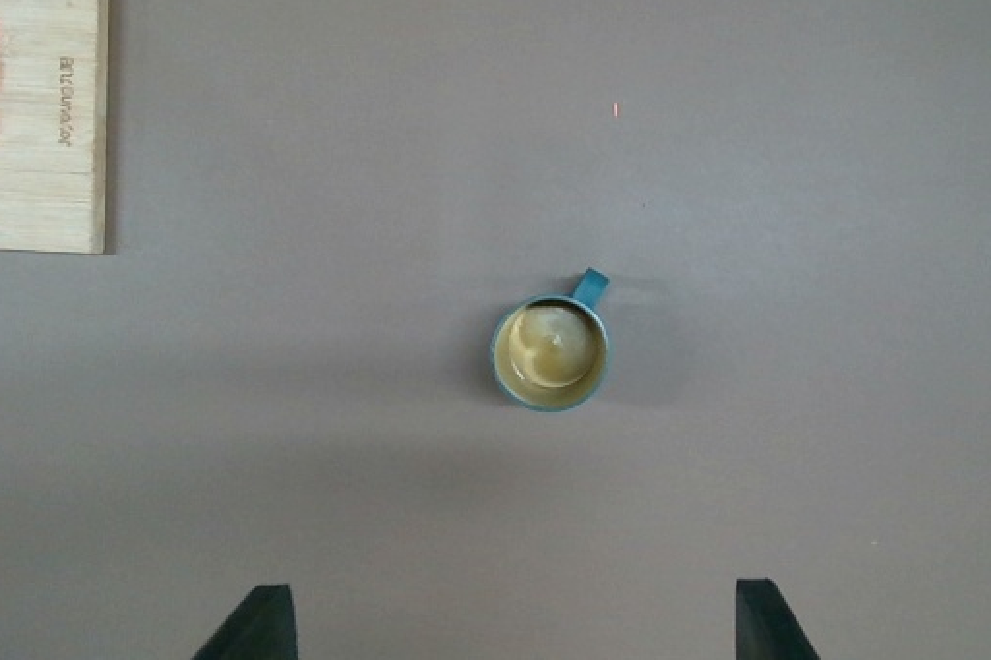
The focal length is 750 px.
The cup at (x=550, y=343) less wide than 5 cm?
no
